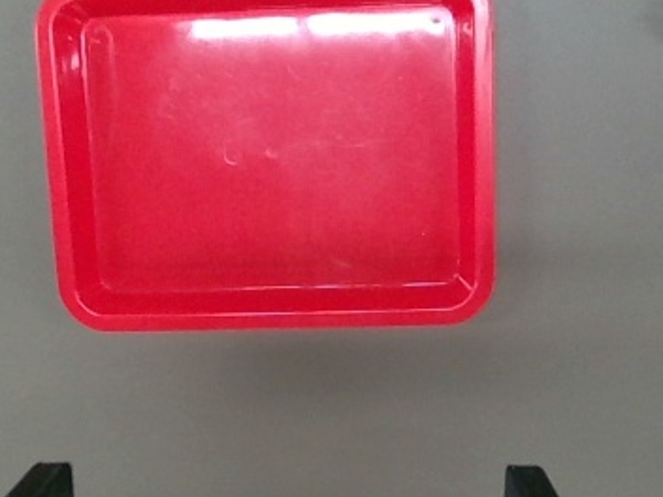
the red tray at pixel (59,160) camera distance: 54.4cm.
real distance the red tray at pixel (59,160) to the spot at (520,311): 37.6cm.
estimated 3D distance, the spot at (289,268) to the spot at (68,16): 25.3cm.
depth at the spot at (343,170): 56.7cm.
